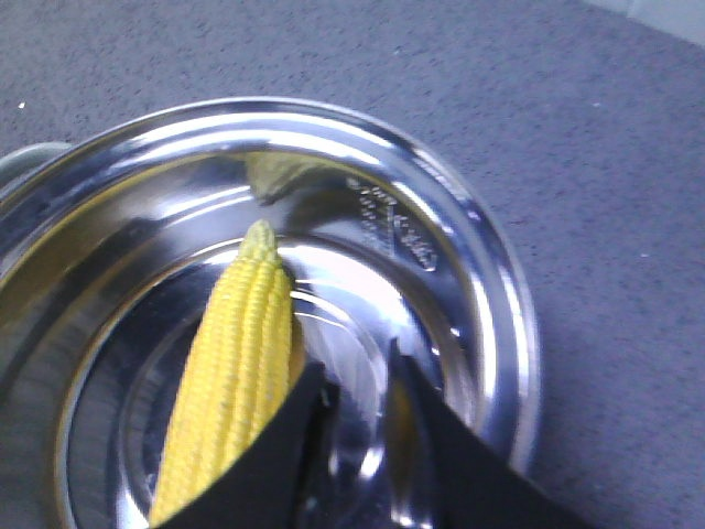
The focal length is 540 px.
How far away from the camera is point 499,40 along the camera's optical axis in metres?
0.441

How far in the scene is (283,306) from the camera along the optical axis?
9.85 inches

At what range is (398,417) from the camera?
0.311ft

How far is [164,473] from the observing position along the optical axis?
0.210 m

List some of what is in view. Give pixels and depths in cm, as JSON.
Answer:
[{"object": "corn", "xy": [237, 364], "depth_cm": 22.3}]

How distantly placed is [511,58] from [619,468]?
0.996 feet

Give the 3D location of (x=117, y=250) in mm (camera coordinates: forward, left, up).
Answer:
(261, 111, 0)

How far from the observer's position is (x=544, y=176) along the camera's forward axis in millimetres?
373

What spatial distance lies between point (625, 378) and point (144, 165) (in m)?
0.273

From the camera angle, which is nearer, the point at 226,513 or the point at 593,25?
the point at 226,513

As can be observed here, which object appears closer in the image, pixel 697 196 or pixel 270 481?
pixel 270 481

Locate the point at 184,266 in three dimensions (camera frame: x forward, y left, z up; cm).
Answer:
(28.3, 8.6, -0.8)

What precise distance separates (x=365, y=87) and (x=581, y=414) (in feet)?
0.906

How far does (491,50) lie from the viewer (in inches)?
17.17

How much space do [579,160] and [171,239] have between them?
276 mm

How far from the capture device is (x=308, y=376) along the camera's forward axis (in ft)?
0.341

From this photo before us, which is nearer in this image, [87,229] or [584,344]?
[87,229]

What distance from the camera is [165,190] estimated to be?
0.847 feet
